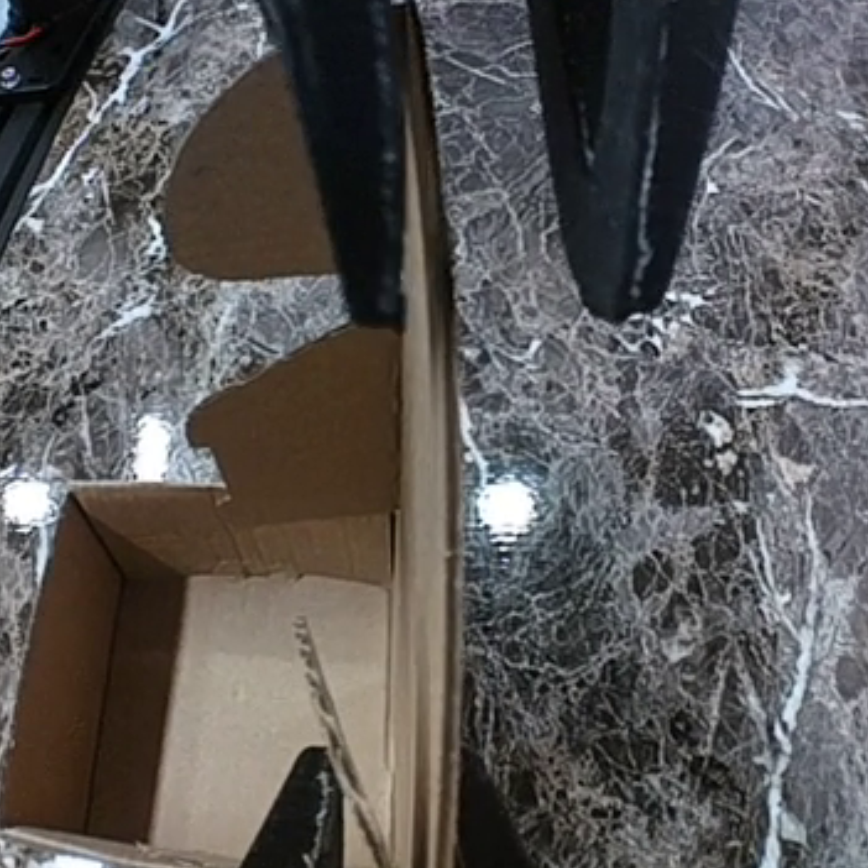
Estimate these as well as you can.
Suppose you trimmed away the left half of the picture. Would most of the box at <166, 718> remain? No
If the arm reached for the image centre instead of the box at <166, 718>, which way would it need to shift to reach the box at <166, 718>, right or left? Left
